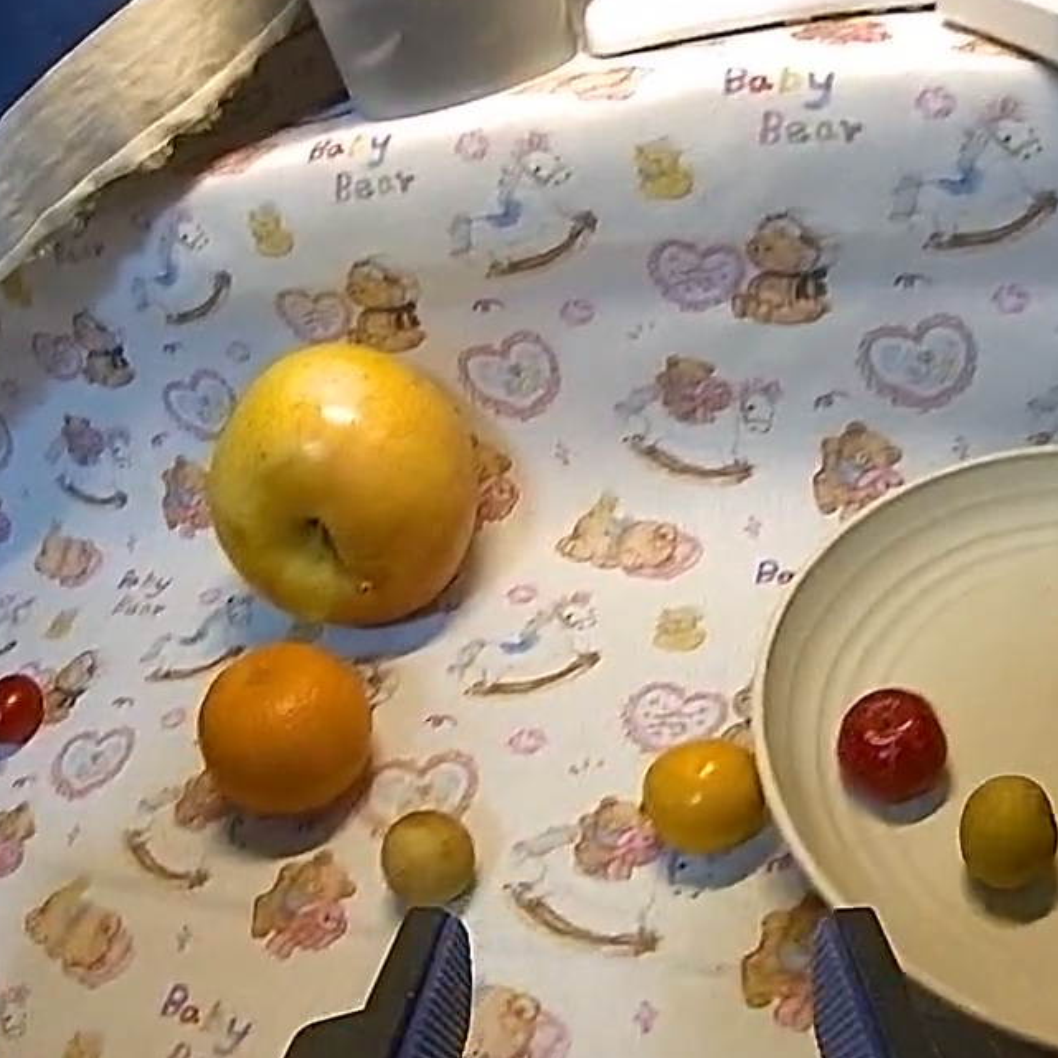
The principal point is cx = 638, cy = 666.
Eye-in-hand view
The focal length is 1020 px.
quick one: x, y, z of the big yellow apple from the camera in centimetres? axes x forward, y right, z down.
28.0, -8.6, -5.5
